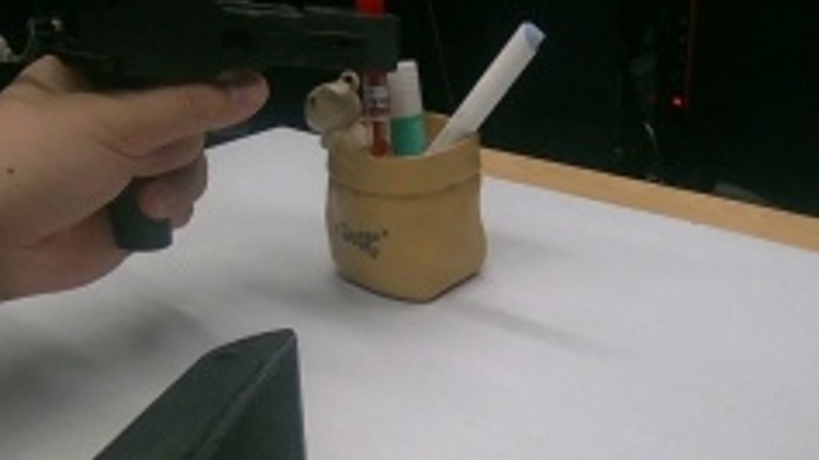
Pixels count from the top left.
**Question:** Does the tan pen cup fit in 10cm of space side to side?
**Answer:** yes

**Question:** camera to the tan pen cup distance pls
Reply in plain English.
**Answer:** In camera coordinates, the tan pen cup has a depth of 36.0cm.

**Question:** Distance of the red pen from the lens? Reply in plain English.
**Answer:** In camera coordinates, the red pen has a depth of 33.7cm.

